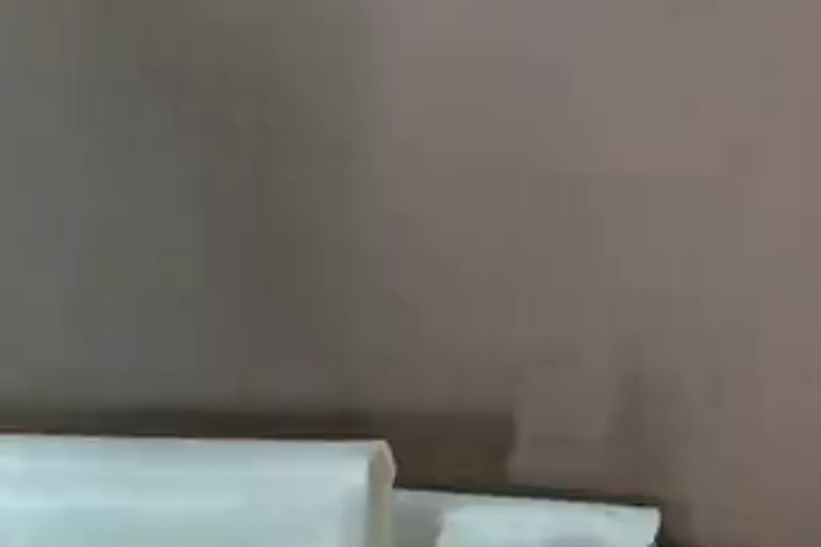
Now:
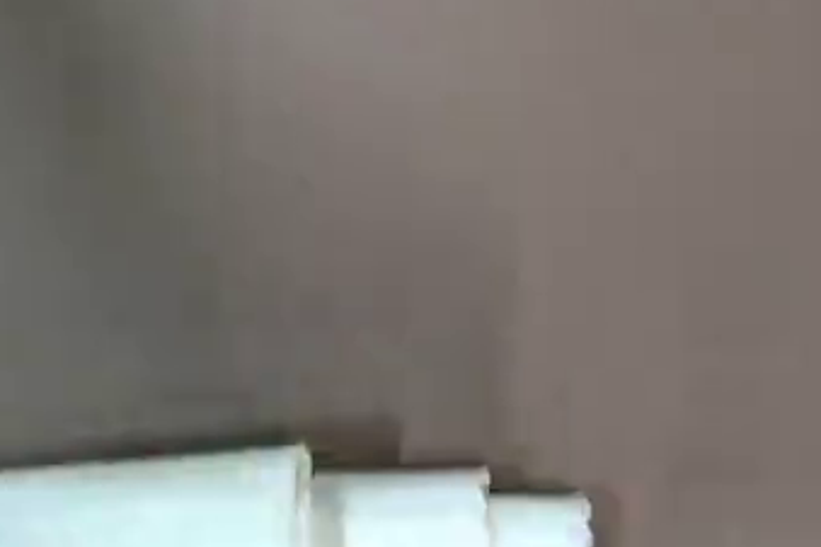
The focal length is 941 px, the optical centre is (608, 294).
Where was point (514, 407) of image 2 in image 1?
[700, 449]
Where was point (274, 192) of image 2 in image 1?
[348, 120]
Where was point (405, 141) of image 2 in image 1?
[542, 45]
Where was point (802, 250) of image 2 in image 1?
out of view
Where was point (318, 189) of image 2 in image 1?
[411, 116]
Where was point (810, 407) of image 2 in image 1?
out of view
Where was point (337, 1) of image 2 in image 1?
out of view
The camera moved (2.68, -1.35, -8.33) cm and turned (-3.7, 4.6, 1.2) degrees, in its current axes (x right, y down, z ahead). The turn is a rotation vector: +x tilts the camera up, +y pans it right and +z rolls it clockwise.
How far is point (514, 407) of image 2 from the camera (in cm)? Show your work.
Match in image 1: (700, 449)
Lens distortion: small
Corrected for the turn = (700, 449) rotated by (3.7, -4.6, -1.2) degrees = (626, 385)
Shift in x = 626 - 514 = 112 px
Pixels from centre = 626 - 608 = 18 px
Depth = (focal length × move right - pixels from centre × move ahead) / shift = (941 × 2.68 - 18 × (-8.33)) / 112 = (2521.88 - (-149.94)) / 112 = 2671.82 / 112 = 23.9 cm
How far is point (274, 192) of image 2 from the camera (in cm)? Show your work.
Match in image 1: (348, 120)
Lens distortion: small
Corrected for the turn = (348, 120) rotated by (3.7, -4.6, -1.2) degrees = (256, 57)
Shift in y = 57 - 192 = -135 px
Pixels from centre = 57 - 294 = -237 px
Depth = (focal length × move down - pixels from centre × move ahead) / shift = (941 × (-1.35) - (-237) × (-8.33)) / (-135) = (-1270.35 - 1974.21) / (-135) = -3244.56 / (-135) = 24.0 cm
